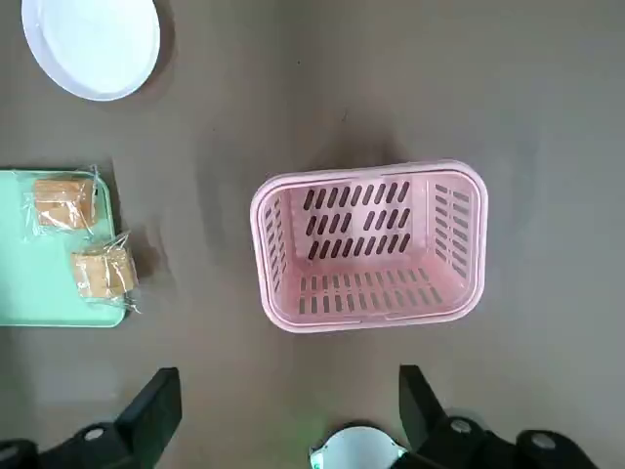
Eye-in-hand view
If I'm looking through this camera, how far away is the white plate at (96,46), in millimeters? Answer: That's 528 millimeters.
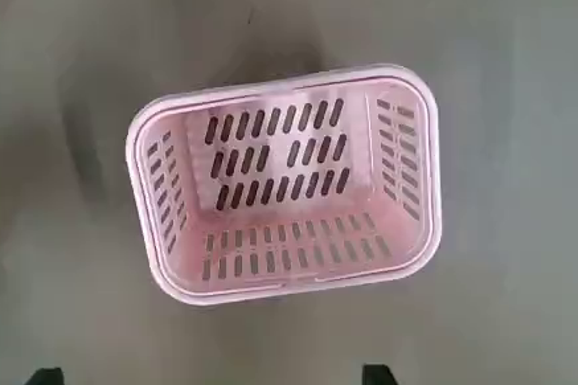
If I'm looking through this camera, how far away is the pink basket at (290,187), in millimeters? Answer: That's 616 millimeters.
